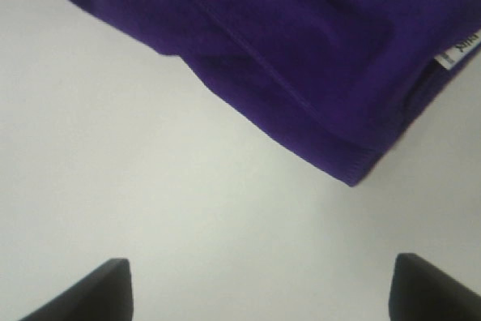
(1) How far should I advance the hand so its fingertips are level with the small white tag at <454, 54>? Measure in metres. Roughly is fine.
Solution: I'd say 0.11 metres.
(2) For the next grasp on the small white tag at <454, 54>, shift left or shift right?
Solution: That's right.
